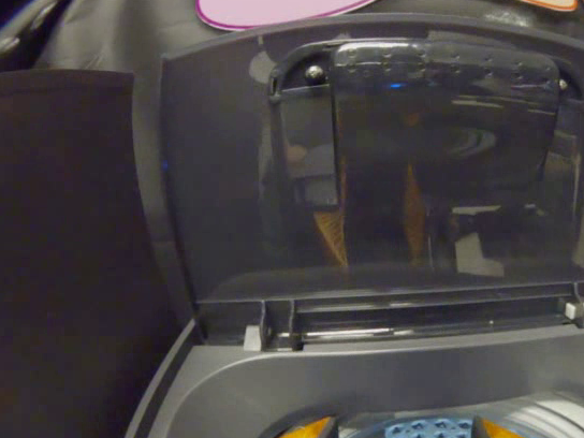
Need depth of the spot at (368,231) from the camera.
The camera sees the spot at (368,231) at a depth of 21.3 cm.
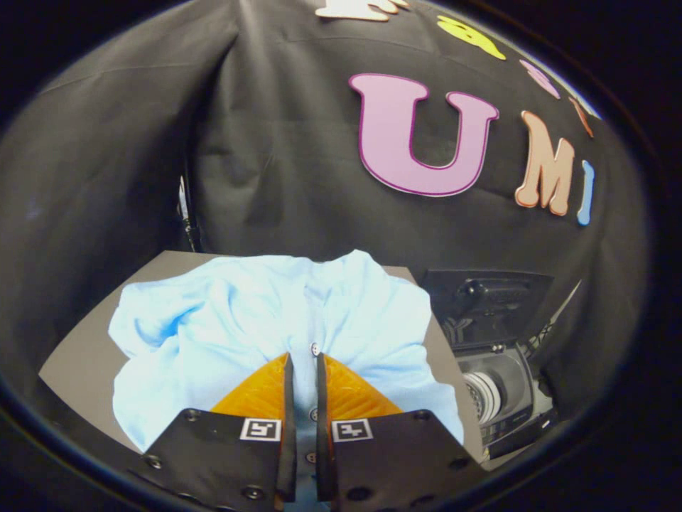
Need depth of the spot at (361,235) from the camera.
The camera sees the spot at (361,235) at a depth of 52.6 cm.
